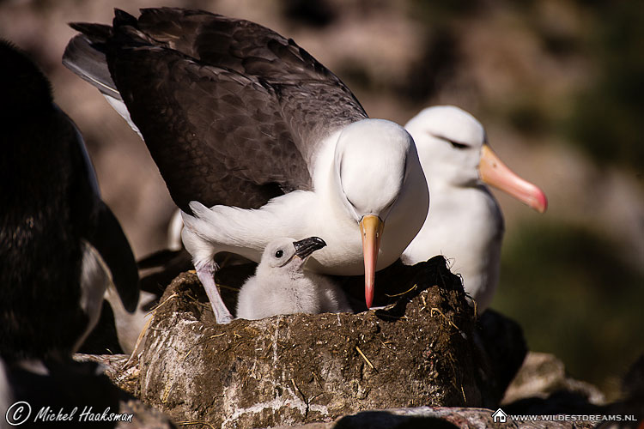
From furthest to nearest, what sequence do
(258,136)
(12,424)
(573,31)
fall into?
(573,31)
(258,136)
(12,424)

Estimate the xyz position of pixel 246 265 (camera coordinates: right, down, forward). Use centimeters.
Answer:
(-51, 34, 995)

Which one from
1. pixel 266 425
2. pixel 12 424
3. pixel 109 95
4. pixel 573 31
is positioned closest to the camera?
pixel 12 424

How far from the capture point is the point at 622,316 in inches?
823

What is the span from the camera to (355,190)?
698cm

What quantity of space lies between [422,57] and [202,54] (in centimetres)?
1561

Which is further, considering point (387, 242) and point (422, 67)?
point (422, 67)

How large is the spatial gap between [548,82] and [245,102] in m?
19.4

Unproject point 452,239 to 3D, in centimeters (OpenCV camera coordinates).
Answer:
(86, 17, 966)

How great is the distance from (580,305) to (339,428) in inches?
613

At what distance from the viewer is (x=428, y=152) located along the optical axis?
1050 centimetres

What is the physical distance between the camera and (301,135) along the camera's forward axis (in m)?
8.26

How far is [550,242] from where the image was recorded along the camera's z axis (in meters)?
22.3

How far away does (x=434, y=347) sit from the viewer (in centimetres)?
713

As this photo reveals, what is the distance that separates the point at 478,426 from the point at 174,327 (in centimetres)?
203

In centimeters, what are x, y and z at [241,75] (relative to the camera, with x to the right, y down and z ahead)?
(-47, -81, 862)

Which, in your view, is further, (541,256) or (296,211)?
(541,256)

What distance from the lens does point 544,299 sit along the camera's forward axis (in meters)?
20.8

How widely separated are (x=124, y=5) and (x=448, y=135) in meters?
15.1

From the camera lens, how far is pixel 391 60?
24266mm

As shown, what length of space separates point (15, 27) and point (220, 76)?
16.8 meters

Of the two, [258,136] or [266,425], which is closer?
[266,425]

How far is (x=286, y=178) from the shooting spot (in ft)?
26.0
